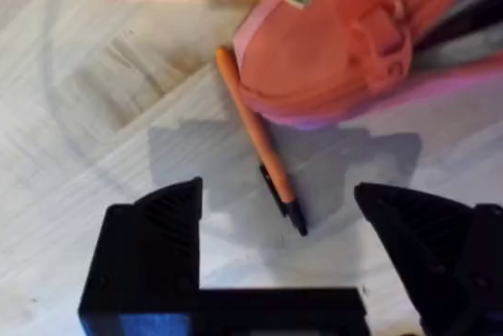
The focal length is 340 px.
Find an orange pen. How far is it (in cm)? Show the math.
Location: (261, 154)
Edge pixels: (219, 48), (301, 235)
Apparent span = √((301 − 219)² + (235 − 48)²) = 204 px
True span ≈ 14.6 cm
Distance = focal length × true span ÷ apparent span = 340 × 14.6 ÷ 204 = 24.3 cm
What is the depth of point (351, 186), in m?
0.244
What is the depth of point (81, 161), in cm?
24.8
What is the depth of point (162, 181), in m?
0.250
